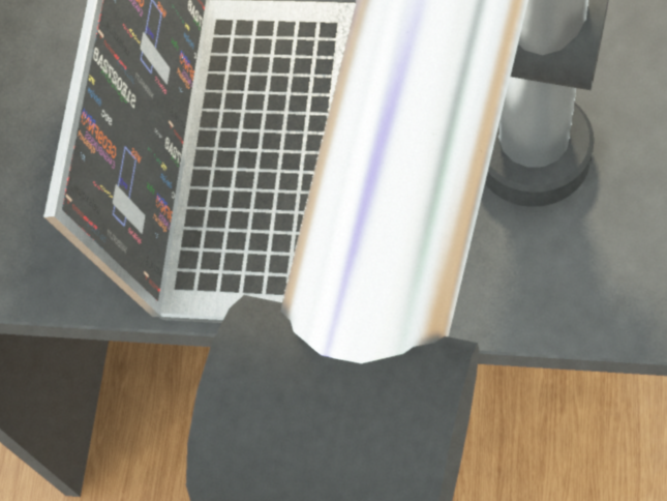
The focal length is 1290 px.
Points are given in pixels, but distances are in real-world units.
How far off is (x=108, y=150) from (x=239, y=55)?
0.22 meters

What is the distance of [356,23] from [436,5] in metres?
0.03

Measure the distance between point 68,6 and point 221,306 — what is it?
0.35 m

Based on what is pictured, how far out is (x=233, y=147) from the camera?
110.9cm

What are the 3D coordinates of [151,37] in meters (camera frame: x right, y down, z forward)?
(-0.148, -0.173, 1.049)

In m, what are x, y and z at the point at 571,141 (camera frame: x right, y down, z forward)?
(0.195, -0.089, 1.055)

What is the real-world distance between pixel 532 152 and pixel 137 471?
2.731 ft

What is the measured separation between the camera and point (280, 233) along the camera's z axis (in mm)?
1072

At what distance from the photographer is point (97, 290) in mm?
1080

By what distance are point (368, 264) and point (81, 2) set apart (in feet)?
2.84

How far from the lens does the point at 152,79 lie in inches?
41.30

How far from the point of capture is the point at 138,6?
1.03 meters

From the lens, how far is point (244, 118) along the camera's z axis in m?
1.12

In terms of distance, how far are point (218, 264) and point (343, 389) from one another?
674 mm

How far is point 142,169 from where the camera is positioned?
1.03m

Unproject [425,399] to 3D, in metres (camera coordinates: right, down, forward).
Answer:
(0.028, 0.045, 0.396)

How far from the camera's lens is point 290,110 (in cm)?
111.8

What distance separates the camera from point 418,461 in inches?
15.38
